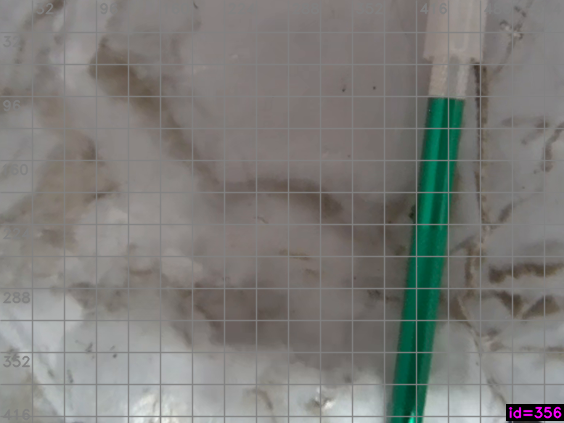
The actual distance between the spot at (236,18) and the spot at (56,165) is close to 5.7 centimeters.
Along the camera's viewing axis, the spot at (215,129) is 11.9 centimeters out.
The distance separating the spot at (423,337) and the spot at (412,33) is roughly 6.5 centimeters.
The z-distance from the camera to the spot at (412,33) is 11.0 centimeters.
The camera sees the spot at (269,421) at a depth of 12.8 centimeters.
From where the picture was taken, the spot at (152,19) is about 11.7 centimeters away.
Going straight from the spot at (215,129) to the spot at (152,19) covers 2.9 centimeters.
